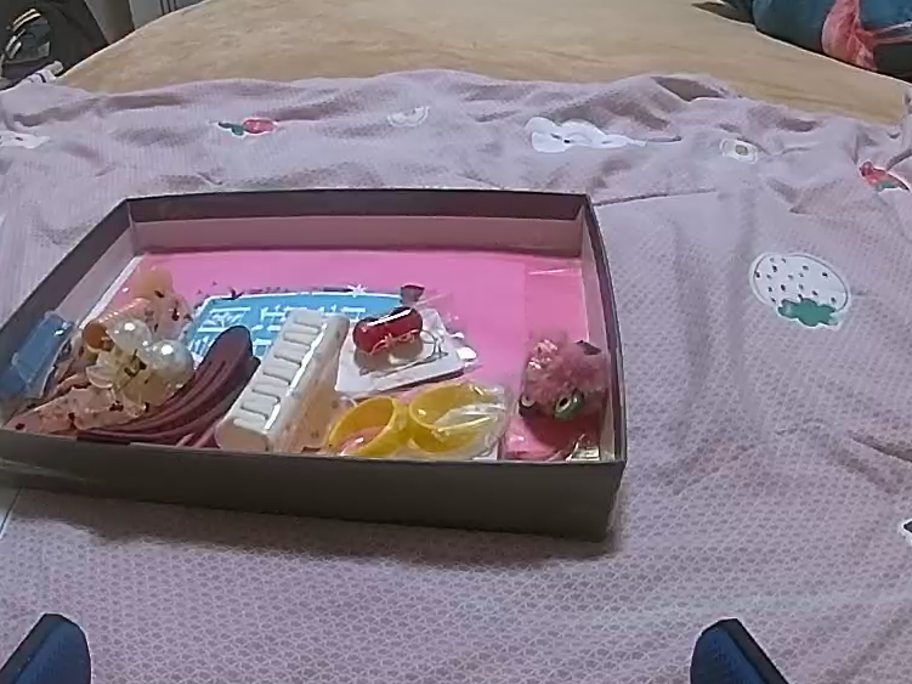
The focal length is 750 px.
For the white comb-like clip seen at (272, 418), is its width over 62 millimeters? no
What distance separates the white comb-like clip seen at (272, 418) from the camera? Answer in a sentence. The camera sees the white comb-like clip seen at (272, 418) at a depth of 0.291 meters.
